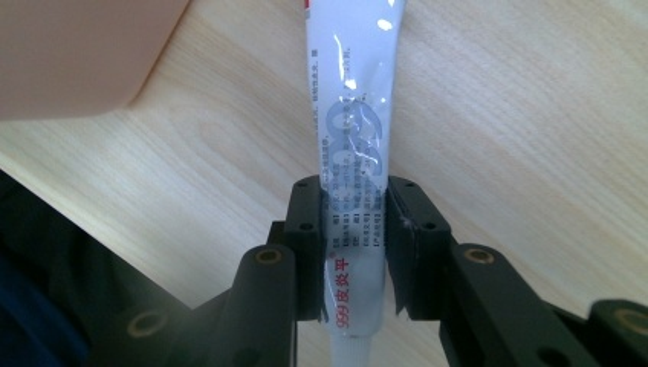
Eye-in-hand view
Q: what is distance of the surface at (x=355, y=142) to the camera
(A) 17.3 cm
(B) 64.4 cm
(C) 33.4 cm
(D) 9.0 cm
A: D
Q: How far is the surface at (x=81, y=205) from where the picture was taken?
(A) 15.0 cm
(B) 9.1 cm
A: A
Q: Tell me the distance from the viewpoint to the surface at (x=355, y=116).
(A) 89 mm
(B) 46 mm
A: A
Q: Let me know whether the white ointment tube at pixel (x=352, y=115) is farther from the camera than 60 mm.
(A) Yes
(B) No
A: A
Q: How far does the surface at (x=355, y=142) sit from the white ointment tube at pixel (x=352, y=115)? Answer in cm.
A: 0.7 cm
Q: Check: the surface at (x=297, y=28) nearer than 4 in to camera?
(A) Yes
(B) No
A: B
